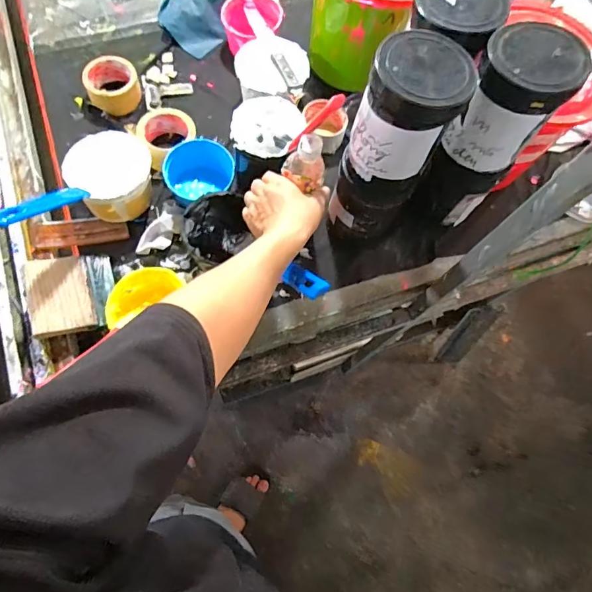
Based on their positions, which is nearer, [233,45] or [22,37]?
[233,45]

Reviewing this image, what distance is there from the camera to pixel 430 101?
44.6 centimetres

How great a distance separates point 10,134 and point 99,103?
16.5cm

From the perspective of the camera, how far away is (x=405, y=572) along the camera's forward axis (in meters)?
1.295

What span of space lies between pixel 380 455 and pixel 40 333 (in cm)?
116.2

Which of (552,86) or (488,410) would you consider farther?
(488,410)

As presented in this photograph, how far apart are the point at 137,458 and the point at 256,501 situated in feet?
4.102

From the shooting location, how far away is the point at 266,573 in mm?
1274

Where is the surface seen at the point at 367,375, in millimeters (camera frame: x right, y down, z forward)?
(251, 282, 1530)

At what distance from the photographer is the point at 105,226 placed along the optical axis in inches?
28.41

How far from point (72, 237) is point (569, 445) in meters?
1.612

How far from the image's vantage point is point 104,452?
226 mm

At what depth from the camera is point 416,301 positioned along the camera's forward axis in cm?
78.4

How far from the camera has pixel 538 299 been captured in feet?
5.924

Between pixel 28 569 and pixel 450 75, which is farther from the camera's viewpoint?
pixel 450 75

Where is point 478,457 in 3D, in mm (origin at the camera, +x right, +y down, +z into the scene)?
(630, 562, 1507)

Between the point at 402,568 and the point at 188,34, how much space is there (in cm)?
151.3

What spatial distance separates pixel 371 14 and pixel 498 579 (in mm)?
1607

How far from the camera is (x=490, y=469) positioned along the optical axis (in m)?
1.493

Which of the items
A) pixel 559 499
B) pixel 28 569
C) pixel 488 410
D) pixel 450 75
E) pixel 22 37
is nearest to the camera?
pixel 28 569

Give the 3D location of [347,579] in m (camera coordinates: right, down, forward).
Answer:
(0.152, 0.847, 1.280)

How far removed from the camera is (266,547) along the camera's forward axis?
1.293m

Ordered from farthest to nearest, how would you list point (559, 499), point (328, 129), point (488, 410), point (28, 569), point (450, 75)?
point (488, 410) → point (559, 499) → point (328, 129) → point (450, 75) → point (28, 569)
